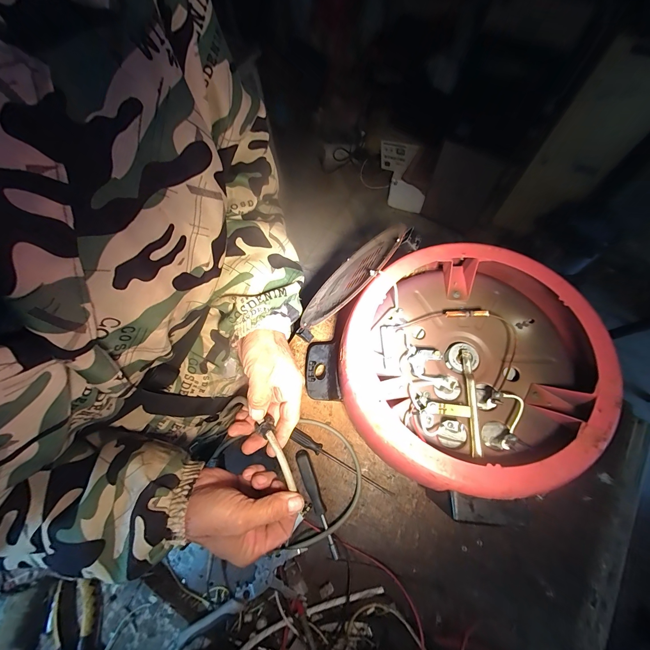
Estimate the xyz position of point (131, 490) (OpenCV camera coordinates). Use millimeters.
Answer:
(-180, 154, 262)

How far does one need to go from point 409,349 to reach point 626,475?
17.55 inches

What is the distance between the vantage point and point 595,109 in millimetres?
1023

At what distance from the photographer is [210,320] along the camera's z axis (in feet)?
1.198

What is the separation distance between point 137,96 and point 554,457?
475 millimetres

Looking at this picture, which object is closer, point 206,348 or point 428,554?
point 206,348

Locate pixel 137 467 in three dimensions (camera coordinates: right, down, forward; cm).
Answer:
(-17.8, 13.5, 26.8)

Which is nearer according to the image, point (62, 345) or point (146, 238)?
point (62, 345)

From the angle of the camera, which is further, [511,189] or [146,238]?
[511,189]

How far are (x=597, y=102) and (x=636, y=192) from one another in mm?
505

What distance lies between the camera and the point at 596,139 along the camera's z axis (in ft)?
3.604

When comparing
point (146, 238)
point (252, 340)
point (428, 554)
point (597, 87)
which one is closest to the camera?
point (146, 238)

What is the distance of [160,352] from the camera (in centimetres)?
25.3

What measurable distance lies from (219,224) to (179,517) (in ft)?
0.886

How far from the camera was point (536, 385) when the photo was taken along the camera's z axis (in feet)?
1.202

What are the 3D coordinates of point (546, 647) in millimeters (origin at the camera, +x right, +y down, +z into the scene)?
(308, 449, 392)

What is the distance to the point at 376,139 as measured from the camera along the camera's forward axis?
1.548m

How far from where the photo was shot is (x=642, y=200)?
4.048ft

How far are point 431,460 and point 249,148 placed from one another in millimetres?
411

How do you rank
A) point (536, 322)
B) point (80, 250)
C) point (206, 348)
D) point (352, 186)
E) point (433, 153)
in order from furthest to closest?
point (352, 186)
point (433, 153)
point (536, 322)
point (206, 348)
point (80, 250)

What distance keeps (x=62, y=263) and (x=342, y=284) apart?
42.2 centimetres

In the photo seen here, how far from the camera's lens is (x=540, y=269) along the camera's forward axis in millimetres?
377

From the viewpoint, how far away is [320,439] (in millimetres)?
515
